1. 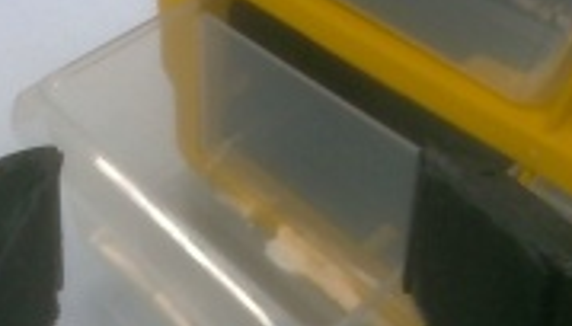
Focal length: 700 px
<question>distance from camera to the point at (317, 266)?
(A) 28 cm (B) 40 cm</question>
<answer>(A) 28 cm</answer>
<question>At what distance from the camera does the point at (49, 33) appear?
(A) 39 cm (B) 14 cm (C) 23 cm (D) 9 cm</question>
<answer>(A) 39 cm</answer>
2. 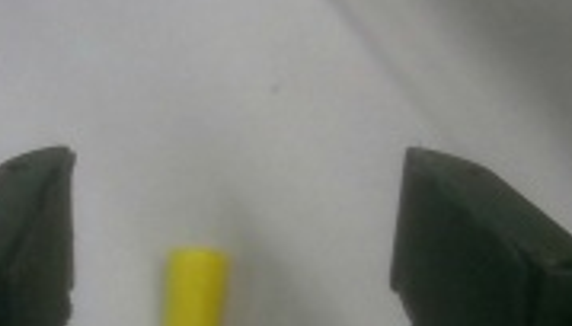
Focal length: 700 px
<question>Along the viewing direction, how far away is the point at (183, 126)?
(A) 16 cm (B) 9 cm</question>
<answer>(A) 16 cm</answer>
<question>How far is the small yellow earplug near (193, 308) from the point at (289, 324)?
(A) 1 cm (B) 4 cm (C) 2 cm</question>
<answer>(C) 2 cm</answer>
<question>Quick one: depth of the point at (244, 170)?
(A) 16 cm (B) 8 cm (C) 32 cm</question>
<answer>(A) 16 cm</answer>
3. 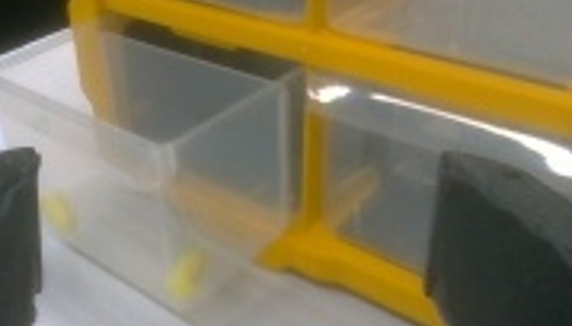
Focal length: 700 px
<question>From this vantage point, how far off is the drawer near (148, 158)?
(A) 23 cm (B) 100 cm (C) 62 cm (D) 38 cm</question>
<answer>(A) 23 cm</answer>
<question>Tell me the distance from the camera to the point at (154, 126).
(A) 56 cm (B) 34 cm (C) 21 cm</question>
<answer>(B) 34 cm</answer>
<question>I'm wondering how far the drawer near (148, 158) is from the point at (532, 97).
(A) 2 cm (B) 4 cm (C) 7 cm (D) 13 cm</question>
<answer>(D) 13 cm</answer>
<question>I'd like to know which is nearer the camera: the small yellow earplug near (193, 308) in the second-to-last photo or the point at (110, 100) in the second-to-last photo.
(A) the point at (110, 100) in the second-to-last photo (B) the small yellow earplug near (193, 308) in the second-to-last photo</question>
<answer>(B) the small yellow earplug near (193, 308) in the second-to-last photo</answer>
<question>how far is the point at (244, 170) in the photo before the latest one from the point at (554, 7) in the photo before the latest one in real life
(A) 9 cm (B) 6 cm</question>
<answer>(A) 9 cm</answer>
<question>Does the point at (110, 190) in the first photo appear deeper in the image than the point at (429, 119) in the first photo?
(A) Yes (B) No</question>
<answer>(B) No</answer>
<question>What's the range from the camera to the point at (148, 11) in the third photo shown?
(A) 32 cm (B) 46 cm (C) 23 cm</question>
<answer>(A) 32 cm</answer>
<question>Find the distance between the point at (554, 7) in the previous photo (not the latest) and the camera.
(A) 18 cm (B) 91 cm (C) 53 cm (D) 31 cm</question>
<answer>(A) 18 cm</answer>
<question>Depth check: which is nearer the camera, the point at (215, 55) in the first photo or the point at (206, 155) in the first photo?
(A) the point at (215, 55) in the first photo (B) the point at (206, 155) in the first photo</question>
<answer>(A) the point at (215, 55) in the first photo</answer>
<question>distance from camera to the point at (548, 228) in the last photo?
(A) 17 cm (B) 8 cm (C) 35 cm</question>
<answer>(B) 8 cm</answer>
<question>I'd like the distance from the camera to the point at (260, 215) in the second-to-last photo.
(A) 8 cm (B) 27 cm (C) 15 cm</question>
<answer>(C) 15 cm</answer>
